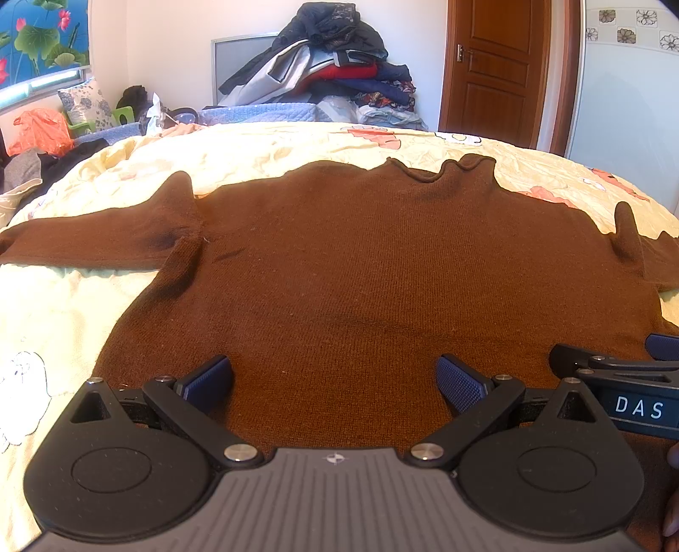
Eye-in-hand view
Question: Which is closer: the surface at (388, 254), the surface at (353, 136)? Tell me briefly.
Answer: Closer: the surface at (388, 254)

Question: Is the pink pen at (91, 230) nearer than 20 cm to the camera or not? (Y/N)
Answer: I'd need a view that shows the pink pen, and this one doesn't.

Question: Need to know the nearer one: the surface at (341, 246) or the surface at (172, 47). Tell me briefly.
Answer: The surface at (341, 246) sits closer.

